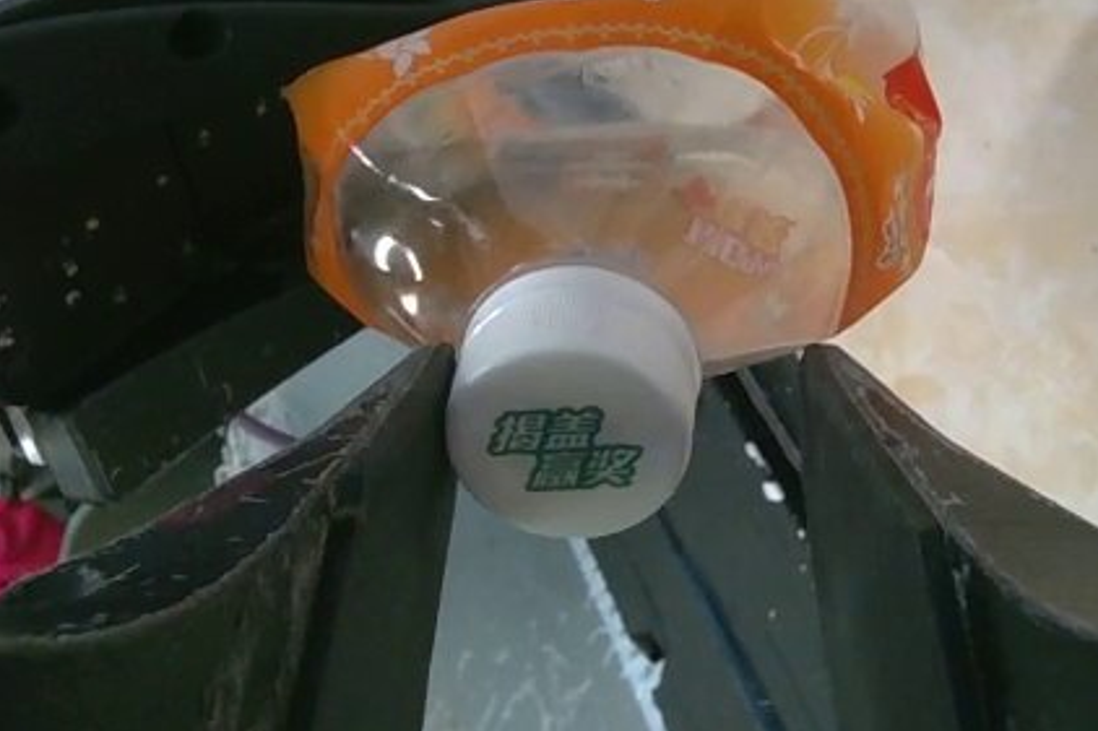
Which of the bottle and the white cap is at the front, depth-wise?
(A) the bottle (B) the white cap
(B)
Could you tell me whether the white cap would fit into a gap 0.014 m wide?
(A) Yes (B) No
(B)
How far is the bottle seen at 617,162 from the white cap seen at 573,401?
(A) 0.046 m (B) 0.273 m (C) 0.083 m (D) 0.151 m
(A)
